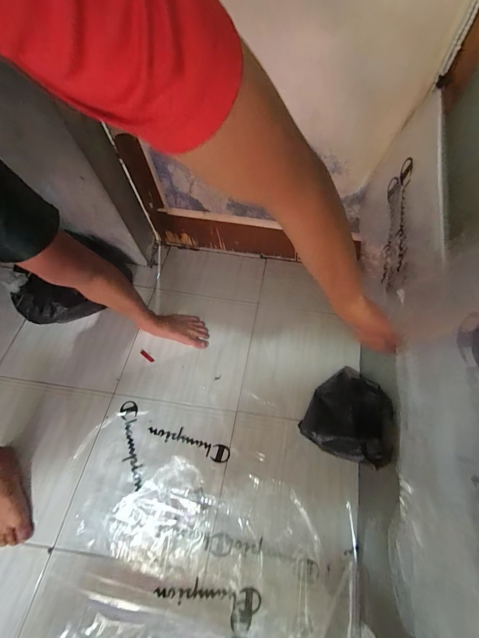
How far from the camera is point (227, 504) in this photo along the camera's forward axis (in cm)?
80.5

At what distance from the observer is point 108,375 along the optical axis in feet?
3.318

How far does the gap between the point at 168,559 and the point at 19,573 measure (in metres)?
0.382

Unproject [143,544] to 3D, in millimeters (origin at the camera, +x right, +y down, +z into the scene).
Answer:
(-232, 573, 794)

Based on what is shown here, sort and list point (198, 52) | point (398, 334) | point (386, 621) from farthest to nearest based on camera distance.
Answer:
point (386, 621) → point (398, 334) → point (198, 52)

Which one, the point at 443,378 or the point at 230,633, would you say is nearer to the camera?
the point at 443,378

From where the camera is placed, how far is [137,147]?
0.859 metres

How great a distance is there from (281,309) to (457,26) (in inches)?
31.64

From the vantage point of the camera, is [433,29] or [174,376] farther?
[174,376]

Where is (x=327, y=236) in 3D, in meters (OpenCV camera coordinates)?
(0.091, -0.084, 0.279)

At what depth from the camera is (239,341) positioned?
102.4cm

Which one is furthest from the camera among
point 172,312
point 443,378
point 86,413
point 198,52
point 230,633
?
point 172,312

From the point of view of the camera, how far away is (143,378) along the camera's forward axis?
995 millimetres

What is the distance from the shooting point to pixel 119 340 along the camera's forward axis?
3.481 feet

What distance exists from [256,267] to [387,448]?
778mm

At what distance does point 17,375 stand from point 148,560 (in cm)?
67.6

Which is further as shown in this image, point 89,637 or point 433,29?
point 89,637

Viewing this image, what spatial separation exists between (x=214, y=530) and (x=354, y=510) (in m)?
0.372

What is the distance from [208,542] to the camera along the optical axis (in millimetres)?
778

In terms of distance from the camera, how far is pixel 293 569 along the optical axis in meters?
0.729

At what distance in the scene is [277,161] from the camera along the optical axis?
22.4cm

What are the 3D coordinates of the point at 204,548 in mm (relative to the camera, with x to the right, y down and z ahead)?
(-79, 585, 773)

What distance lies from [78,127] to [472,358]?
103.4 cm
